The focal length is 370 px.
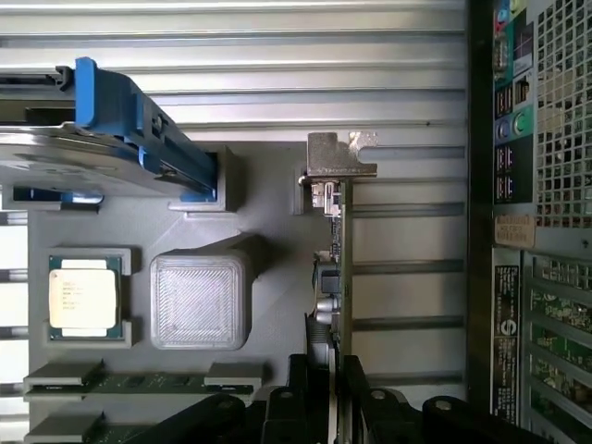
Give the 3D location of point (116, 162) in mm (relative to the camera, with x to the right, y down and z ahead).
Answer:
(-59, -21, 119)

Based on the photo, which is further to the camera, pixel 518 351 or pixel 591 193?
pixel 518 351

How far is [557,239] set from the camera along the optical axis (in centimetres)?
17.5

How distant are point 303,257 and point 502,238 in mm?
124

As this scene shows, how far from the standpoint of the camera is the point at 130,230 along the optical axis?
0.795 ft

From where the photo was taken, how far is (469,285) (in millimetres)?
235

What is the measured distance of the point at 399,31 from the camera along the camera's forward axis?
248 mm

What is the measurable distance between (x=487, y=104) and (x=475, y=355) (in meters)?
0.16

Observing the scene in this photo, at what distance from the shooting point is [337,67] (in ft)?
0.82

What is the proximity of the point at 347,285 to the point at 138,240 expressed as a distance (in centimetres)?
16.3

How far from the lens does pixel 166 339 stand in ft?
0.34

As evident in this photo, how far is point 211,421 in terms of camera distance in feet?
0.29

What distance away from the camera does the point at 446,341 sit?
0.25 meters

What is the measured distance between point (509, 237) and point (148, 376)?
0.796ft

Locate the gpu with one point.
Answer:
(339, 250)

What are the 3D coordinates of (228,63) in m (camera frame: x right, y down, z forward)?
(-0.045, -0.112, 0.248)

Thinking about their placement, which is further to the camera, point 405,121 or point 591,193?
point 405,121
